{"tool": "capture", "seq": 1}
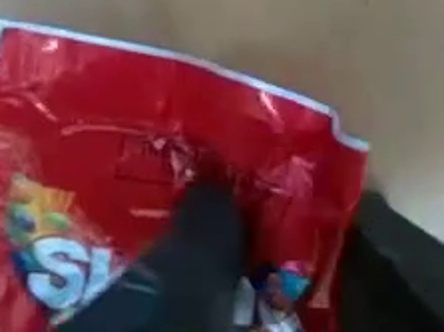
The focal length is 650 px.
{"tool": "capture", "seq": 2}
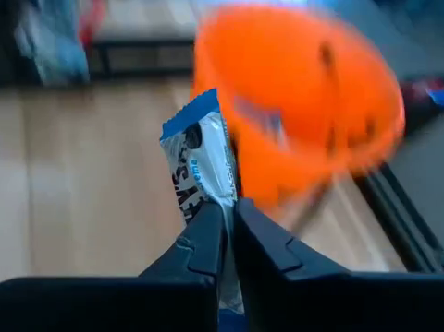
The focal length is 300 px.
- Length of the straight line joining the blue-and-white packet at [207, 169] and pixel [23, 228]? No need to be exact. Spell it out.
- Twenty-two centimetres.
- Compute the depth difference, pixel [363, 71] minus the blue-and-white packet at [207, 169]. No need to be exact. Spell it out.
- Eighteen centimetres.
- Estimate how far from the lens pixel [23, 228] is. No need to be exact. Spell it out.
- Twenty-four centimetres.
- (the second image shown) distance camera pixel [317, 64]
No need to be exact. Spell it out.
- Thirty-two centimetres.
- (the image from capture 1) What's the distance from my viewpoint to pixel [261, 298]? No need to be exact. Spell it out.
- Nine centimetres.
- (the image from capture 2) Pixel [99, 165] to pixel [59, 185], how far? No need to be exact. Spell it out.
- Four centimetres.
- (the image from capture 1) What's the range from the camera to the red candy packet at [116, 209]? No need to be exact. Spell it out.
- Nine centimetres.
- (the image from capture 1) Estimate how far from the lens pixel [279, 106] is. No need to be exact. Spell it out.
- Eight centimetres.
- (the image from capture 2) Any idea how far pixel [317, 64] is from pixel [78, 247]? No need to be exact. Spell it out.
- Twenty-nine centimetres.
